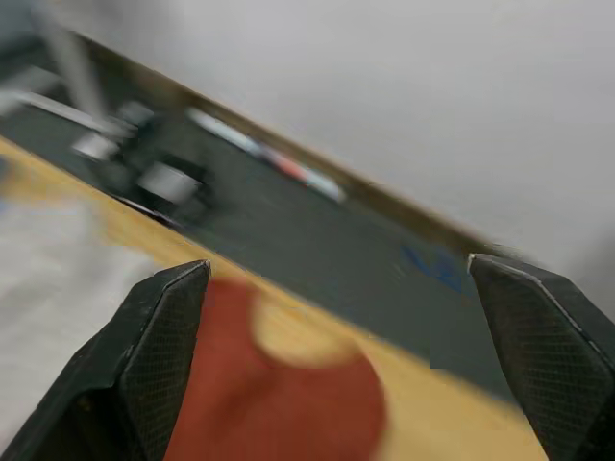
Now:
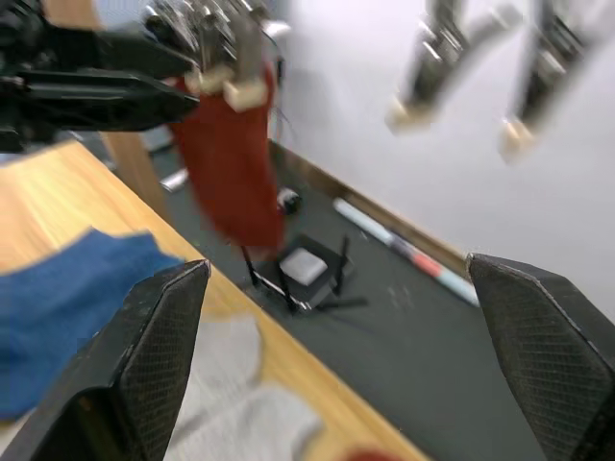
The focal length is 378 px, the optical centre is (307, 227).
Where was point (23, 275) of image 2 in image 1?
out of view
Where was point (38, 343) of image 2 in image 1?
out of view
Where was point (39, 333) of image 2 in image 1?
out of view
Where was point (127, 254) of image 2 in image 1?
out of view
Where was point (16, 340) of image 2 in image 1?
out of view
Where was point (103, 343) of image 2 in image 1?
on the gripper
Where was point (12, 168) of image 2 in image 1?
out of view
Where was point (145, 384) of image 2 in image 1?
on the gripper
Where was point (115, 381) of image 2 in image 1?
on the gripper
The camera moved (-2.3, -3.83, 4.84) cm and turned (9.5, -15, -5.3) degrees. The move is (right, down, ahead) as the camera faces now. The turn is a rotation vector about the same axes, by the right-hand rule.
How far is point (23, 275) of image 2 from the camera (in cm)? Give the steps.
Match in image 1: out of view, so can't triangulate
Depth by eye ≈ 36.4 cm
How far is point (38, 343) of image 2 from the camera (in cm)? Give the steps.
Match in image 1: out of view, so can't triangulate
Depth by eye ≈ 30.4 cm
